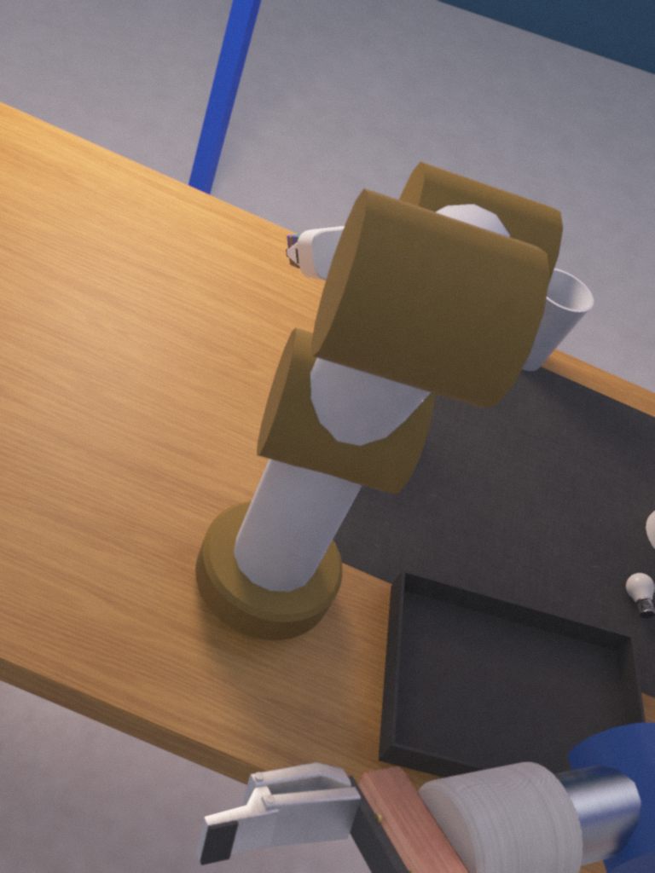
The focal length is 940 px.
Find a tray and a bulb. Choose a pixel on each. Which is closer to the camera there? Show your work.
Tray: at (496, 681), depth ~ 74.3 cm
Bulb: at (641, 593), depth ~ 83.5 cm
Comparison: 74.3 < 83.5
Closer to the camera: tray
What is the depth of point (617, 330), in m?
2.51
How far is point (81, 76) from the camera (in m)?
2.51
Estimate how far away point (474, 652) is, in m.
0.76
